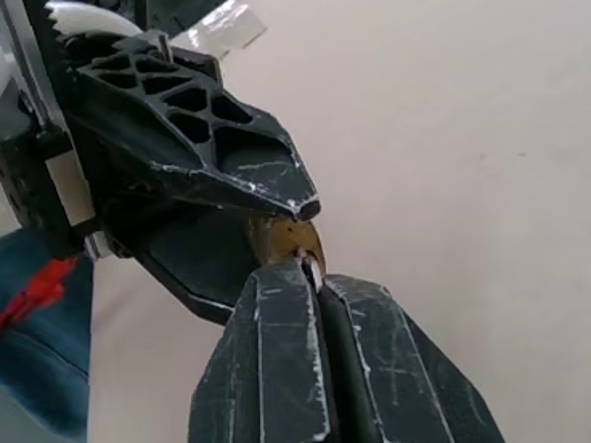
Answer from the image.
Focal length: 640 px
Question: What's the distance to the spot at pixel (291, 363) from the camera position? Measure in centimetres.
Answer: 6.7 centimetres from the camera.

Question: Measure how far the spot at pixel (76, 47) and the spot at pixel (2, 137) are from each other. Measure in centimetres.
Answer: Close to 3.1 centimetres.

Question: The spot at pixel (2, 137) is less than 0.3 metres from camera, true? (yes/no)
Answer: yes

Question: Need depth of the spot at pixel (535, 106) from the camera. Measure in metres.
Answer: Depth: 0.289 metres.

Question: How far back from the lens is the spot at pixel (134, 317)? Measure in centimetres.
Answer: The camera is 34.6 centimetres from the spot at pixel (134, 317).

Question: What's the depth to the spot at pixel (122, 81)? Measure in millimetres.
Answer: Looks like 138 millimetres.

